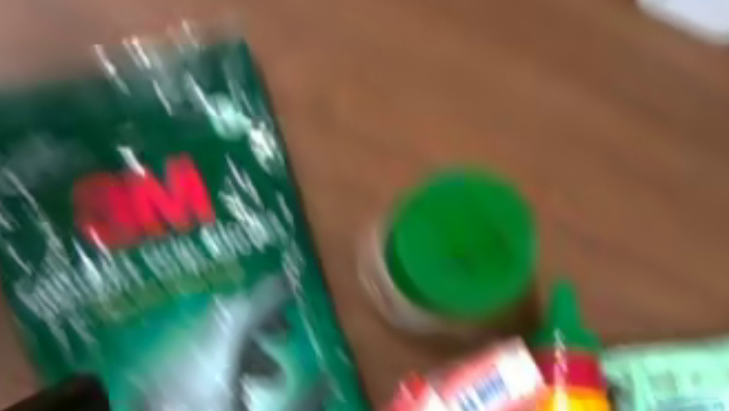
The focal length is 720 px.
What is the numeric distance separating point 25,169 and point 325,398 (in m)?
0.170

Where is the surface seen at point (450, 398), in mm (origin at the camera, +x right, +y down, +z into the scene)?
(38, 84, 319)

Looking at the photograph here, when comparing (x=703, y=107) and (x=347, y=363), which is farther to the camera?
(x=703, y=107)

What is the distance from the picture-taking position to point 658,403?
0.367m

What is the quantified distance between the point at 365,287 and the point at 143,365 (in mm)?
110

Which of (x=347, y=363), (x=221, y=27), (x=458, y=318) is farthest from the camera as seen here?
(x=221, y=27)

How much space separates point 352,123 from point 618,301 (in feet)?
0.607

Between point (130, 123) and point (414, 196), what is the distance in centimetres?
14.7

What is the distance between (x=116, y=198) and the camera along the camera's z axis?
0.350m

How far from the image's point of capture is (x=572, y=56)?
44.7 centimetres

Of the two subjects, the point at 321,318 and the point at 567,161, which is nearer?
the point at 321,318

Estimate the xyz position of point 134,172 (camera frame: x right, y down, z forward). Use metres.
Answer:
(-0.106, -0.016, 0.355)

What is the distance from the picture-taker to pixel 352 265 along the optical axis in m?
0.383

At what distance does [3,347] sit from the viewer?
13.46 inches

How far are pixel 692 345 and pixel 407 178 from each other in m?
0.187

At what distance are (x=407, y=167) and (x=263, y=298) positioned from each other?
0.356 feet

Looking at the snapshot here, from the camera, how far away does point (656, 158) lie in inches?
17.39

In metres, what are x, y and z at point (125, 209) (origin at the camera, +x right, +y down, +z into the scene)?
(-0.108, 0.001, 0.350)

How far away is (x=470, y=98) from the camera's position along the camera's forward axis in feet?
1.391

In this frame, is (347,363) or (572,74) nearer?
(347,363)

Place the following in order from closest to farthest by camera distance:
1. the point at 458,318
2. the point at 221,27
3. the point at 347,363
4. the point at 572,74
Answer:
1. the point at 458,318
2. the point at 347,363
3. the point at 221,27
4. the point at 572,74

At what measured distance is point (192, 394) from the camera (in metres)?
0.336

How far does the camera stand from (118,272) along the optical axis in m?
0.342
